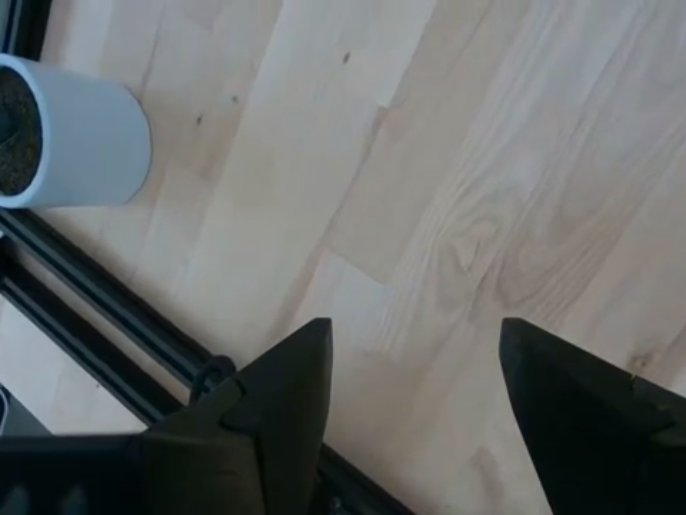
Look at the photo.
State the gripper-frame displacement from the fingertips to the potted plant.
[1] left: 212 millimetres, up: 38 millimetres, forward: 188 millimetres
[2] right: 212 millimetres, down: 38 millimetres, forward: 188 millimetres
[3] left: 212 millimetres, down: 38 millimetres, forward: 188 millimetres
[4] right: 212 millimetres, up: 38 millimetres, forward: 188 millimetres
[1] left: 212 millimetres, up: 38 millimetres, forward: 188 millimetres

